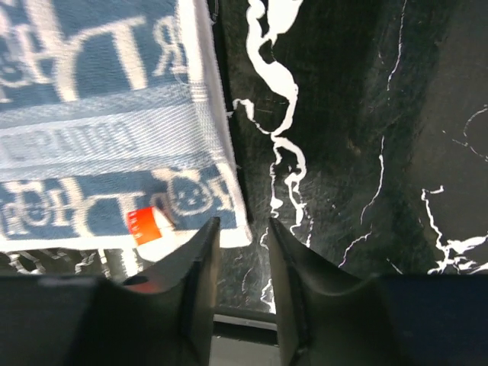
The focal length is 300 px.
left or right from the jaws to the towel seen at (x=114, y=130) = Left
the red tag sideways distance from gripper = 0.058 metres left
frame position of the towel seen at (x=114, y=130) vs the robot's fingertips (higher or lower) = Higher
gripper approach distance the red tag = 0.012 metres
